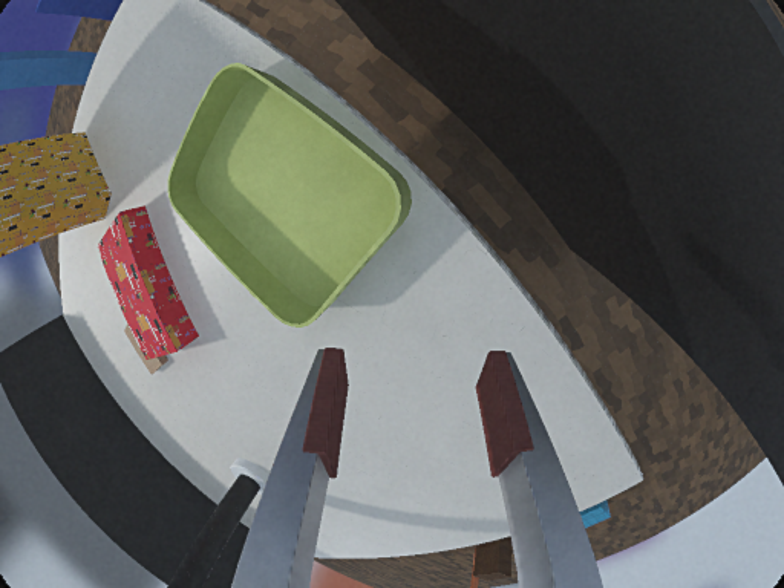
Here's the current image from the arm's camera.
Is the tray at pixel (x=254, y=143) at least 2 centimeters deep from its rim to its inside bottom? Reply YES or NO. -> YES.
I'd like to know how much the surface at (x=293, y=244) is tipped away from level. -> Roughly 0°.
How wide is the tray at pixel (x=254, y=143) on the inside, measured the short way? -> Roughly 14 centimeters.
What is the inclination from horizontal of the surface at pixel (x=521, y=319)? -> Roughly 0°.
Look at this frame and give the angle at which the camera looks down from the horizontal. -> Roughly 64°.
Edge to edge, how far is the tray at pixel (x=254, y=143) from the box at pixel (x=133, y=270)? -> Roughly 11 centimeters.
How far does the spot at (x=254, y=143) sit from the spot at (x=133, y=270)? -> Roughly 22 centimeters.
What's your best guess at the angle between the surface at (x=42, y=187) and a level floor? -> Roughly 90°.
